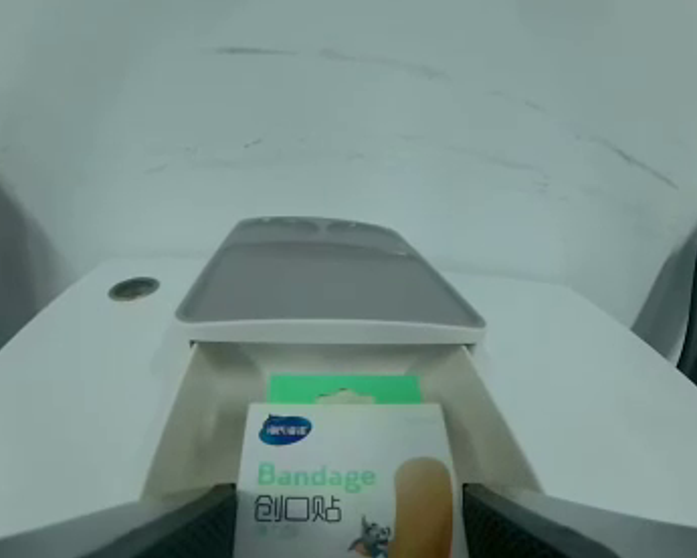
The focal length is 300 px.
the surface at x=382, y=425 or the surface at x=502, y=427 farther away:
surface at x=502, y=427
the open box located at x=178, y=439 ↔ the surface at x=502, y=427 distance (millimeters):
157
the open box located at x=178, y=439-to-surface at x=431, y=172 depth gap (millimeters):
366
